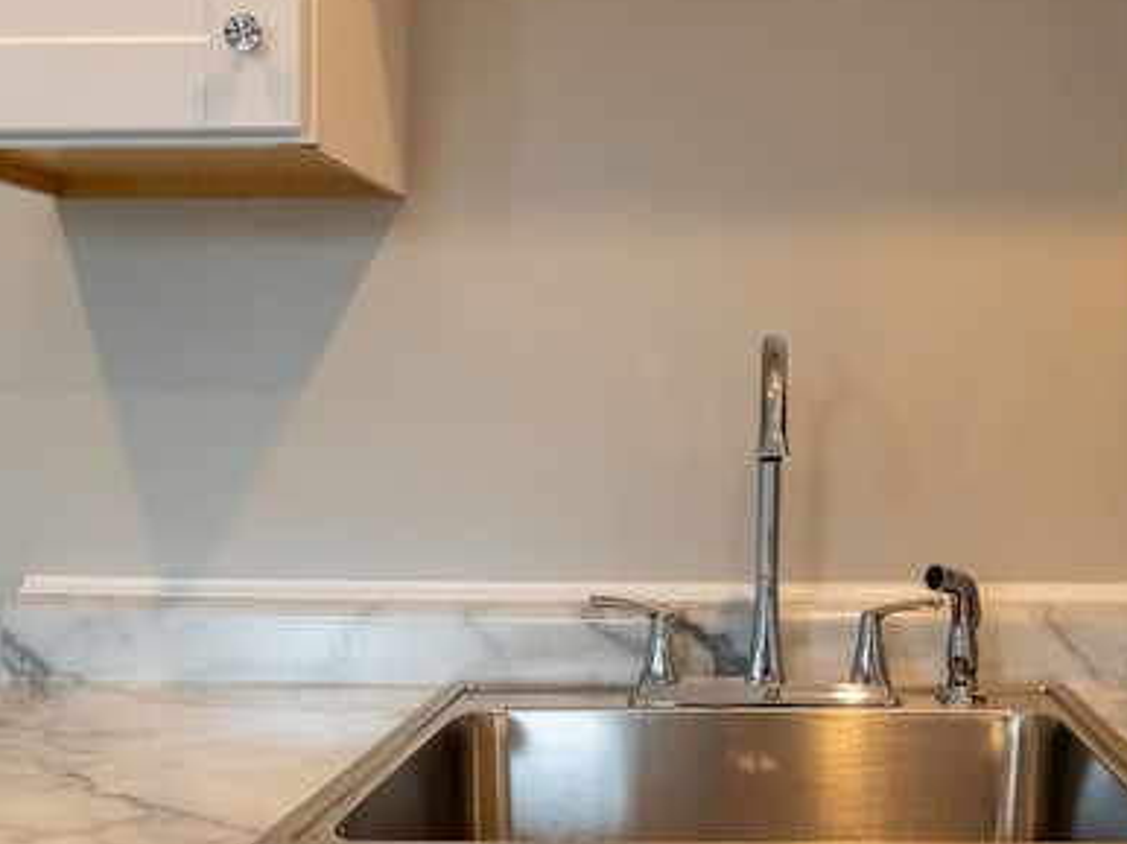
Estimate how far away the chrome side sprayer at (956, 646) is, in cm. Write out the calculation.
Endpoints: (947, 565), (967, 707)
Real span: about 13.9 cm
Span in the image = sqrt((967 - 947)^2 + (707 - 565)^2) = 143 px
Focal length: about 1230 px
Depth = focal length * real span / span in the image = 1230 * 13.9 / 143 = 119.6 cm
